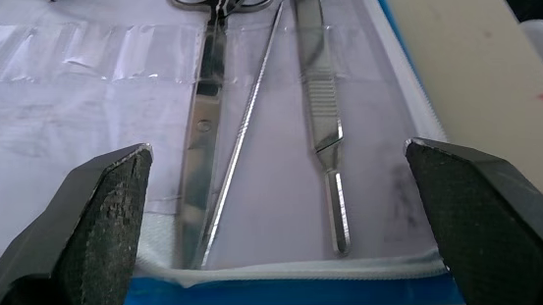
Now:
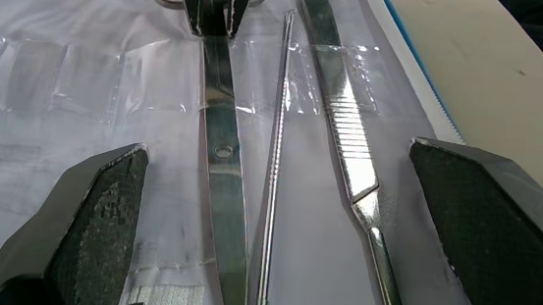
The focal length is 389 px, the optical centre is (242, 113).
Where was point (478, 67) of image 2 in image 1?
[448, 30]
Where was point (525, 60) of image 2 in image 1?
[495, 21]
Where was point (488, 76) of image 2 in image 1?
[456, 38]
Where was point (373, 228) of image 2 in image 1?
[331, 172]
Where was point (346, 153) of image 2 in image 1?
[315, 112]
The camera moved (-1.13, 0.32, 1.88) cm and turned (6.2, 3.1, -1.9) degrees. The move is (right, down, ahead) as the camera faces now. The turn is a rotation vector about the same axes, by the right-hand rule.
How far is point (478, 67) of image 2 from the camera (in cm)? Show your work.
Match in image 1: (448, 30)
Lens distortion: small
Corrected for the turn = (448, 30) rotated by (-6.2, -3.1, 1.9) degrees = (421, 81)
Shift in x = 421 − 478 = -57 px
Pixels from centre = 421 − 242 = 179 px
Depth = (focal length × move right − pixels from centre × move ahead) ÷ shift = (389 × (-1.13) − 179 × 1.88) ÷ (-57) = (-439.57 − 336.52) ÷ (-57) = -776.09 ÷ (-57) = 13.6 cm
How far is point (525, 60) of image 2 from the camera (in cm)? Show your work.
Match in image 1: (495, 21)
Lens distortion: small
Corrected for the turn = (495, 21) rotated by (-6.2, -3.1, 1.9) degrees = (464, 74)
Shift in x = 464 − 525 = -61 px
Pixels from centre = 464 − 242 = 222 px
Depth = (focal length × move right − pixels from centre × move ahead) ÷ shift = (389 × (-1.13) − 222 × 1.88) ÷ (-61) = (-439.57 − 417.36) ÷ (-61) = -856.93 ÷ (-61) = 14.0 cm
